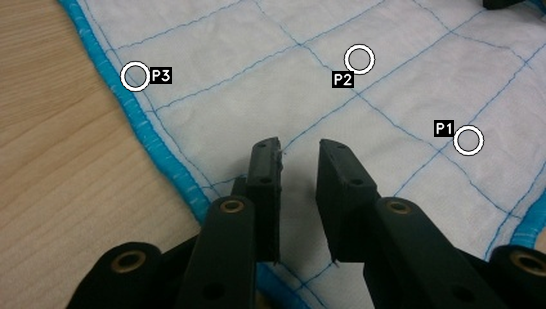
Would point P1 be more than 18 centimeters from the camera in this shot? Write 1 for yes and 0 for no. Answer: 0
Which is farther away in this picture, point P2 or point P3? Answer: Of point P2 and point P3, the one with the larger depth is point P2.
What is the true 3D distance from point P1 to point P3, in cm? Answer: Point P1 and point P3 are 16.4 centimeters apart.
